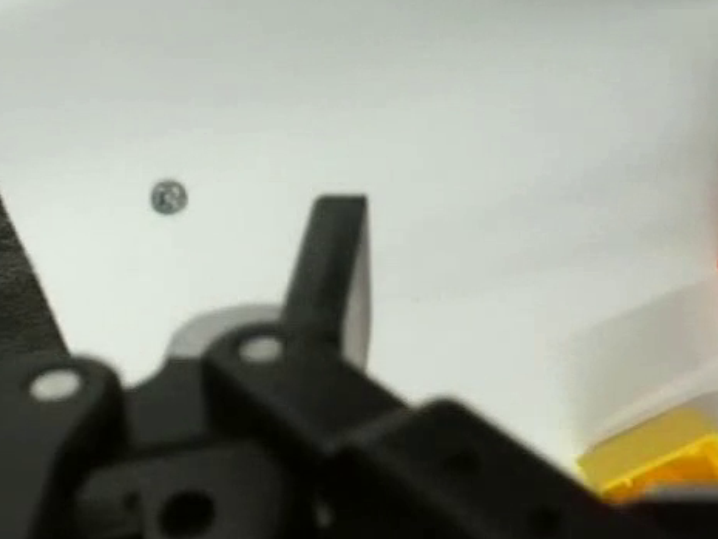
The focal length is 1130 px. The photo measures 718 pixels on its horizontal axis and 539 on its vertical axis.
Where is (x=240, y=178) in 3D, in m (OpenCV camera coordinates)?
(-0.026, -0.021, 0.257)

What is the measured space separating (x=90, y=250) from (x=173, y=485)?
0.493ft

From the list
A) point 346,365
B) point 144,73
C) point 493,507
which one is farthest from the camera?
point 144,73

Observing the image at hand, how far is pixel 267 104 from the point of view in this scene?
10.03 inches

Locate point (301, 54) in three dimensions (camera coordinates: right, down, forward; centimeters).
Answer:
(-1.3, -4.8, 25.3)

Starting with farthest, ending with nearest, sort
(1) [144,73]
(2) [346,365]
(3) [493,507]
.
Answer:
1. (1) [144,73]
2. (2) [346,365]
3. (3) [493,507]

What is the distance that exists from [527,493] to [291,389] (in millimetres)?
30

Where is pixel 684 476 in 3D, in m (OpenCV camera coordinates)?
(0.075, 0.047, 0.258)

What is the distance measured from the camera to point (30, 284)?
105.7 centimetres

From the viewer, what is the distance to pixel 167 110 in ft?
0.832

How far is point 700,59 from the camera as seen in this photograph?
26.0 cm

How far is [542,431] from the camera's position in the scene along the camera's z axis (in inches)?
10.78

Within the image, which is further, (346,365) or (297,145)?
(297,145)

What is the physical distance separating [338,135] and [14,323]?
86.3 cm

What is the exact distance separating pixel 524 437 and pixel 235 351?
0.557 feet

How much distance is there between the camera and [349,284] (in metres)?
0.133

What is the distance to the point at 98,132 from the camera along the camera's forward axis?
0.831 feet

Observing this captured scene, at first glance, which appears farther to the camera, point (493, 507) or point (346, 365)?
point (346, 365)

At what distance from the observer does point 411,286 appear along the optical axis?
0.869 feet

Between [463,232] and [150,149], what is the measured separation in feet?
0.240

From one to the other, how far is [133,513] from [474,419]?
0.127 ft

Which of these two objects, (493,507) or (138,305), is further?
(138,305)

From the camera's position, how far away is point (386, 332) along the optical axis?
0.267 m
